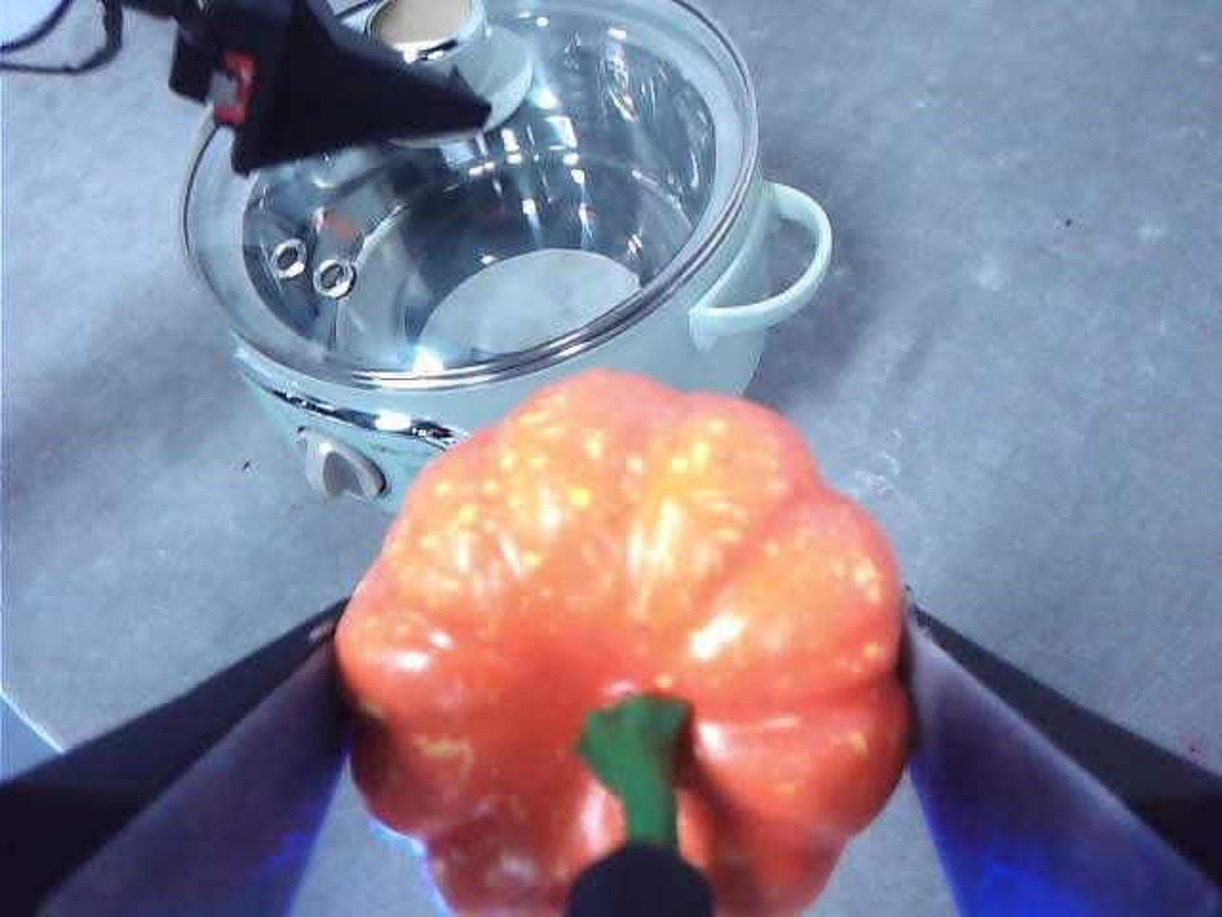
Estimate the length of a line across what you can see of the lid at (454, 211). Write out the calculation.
True span ≈ 23.0 cm
Edges: (230, 317), (747, 75)
Apparent span = sqrt((747 - 230)^2 + (317 - 75)^2) = 571 px
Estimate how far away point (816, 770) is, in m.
0.08
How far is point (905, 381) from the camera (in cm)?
43.7
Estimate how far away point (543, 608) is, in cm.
9.4
